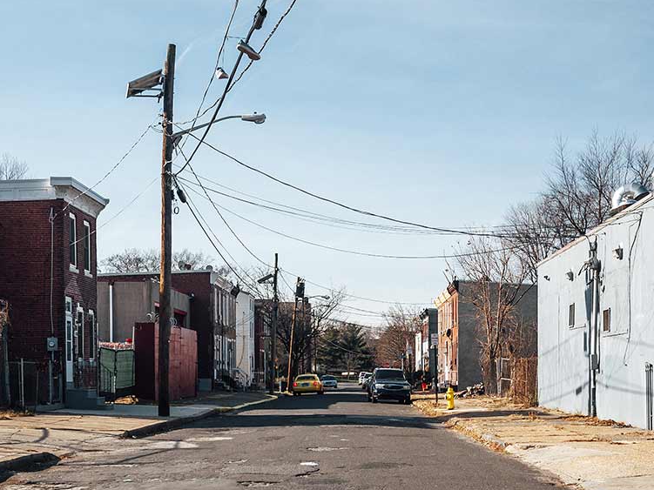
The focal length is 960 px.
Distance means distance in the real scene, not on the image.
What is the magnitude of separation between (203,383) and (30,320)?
26216 mm

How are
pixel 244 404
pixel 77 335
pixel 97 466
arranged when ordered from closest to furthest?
1. pixel 97 466
2. pixel 77 335
3. pixel 244 404

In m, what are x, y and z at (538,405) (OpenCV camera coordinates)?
(8.30, 6.29, 37.64)

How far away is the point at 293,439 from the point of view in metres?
20.1

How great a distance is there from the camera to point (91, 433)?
21477 mm

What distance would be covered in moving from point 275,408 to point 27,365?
11.0 m

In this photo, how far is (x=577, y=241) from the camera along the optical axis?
99.7 feet

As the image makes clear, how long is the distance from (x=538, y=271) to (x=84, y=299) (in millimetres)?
17756

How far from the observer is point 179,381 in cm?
4421

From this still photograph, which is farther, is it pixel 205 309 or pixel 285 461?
pixel 205 309

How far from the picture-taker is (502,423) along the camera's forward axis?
26.8 metres

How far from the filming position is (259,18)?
16053 millimetres

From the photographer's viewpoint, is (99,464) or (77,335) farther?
(77,335)

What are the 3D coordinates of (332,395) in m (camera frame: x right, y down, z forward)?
(0.34, 9.75, 62.03)

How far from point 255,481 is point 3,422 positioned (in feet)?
41.7

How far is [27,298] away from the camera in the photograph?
32364 millimetres

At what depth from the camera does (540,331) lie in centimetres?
3780

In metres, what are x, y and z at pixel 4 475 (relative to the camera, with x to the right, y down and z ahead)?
(-4.73, 3.38, 14.03)

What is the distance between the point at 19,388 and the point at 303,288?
156ft

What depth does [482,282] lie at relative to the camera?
202 feet

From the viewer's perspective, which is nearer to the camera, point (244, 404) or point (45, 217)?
point (45, 217)

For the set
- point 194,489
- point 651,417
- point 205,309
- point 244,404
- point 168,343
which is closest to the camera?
point 194,489

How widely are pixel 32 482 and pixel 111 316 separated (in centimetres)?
3971
